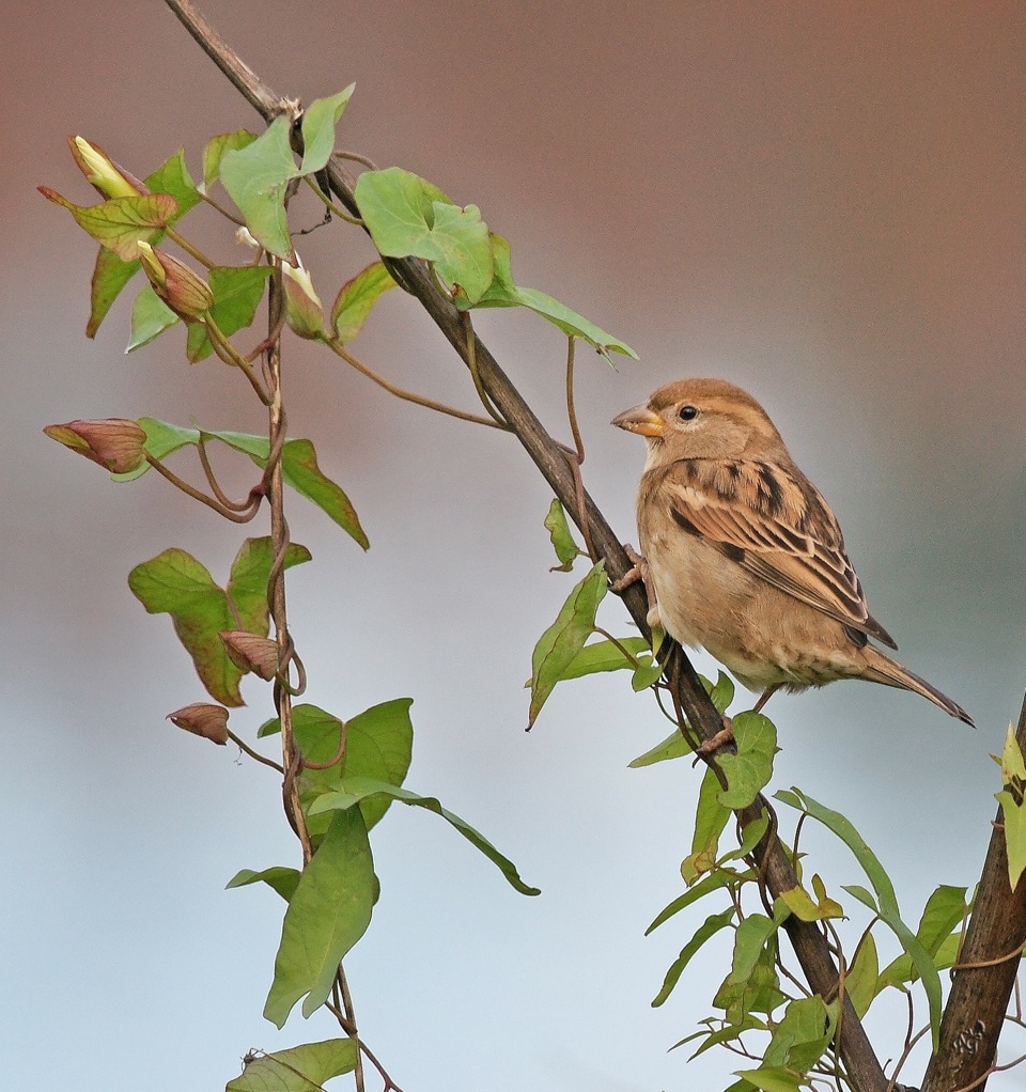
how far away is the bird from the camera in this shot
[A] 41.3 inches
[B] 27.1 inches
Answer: B
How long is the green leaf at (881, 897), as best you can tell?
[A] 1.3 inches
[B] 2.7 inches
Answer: B
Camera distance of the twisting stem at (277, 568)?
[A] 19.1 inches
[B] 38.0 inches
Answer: A
